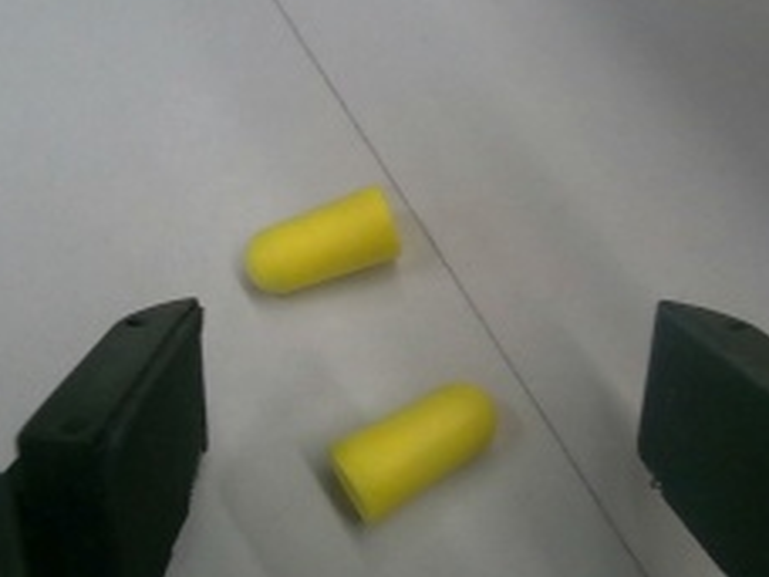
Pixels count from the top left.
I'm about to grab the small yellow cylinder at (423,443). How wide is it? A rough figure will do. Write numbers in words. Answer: one centimetre
